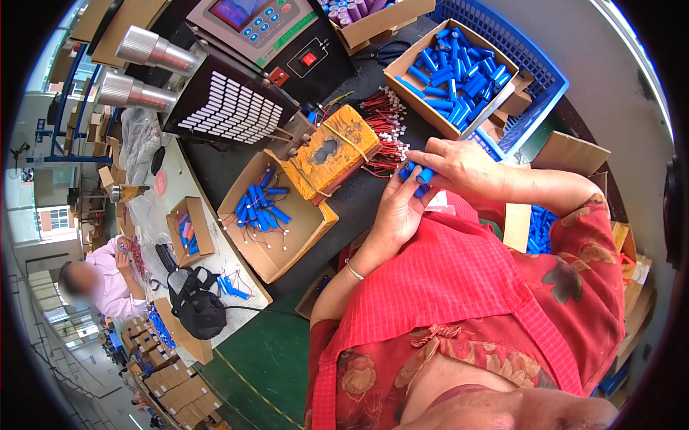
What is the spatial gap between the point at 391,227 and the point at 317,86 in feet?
1.12

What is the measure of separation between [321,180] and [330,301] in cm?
19.7

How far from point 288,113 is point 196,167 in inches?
20.47

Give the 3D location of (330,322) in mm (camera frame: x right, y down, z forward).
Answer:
(-23, 177, 331)

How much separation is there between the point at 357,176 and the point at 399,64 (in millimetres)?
233

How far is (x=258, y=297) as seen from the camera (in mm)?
464

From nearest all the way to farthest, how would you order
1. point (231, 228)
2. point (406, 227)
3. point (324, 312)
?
point (406, 227) < point (324, 312) < point (231, 228)

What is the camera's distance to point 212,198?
0.53 metres

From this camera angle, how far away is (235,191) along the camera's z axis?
1.441 feet

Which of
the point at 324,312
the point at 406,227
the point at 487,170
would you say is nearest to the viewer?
the point at 487,170

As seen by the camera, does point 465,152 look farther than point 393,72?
No

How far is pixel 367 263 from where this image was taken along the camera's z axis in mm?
324

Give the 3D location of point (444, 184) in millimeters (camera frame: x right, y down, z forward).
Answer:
(134, -40, 275)

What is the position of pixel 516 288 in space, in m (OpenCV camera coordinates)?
(0.167, 0.072, 0.158)

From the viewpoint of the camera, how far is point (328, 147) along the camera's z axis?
1.083 ft

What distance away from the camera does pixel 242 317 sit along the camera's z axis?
0.49m

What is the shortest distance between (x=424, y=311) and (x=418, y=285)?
33mm

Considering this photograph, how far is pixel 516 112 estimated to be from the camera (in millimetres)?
904

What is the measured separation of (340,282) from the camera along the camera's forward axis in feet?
1.14

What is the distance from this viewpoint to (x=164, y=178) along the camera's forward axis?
56.5cm

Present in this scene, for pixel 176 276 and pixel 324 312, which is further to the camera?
pixel 176 276

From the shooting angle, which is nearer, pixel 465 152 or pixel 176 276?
pixel 465 152

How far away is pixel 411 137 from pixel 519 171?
0.693 ft
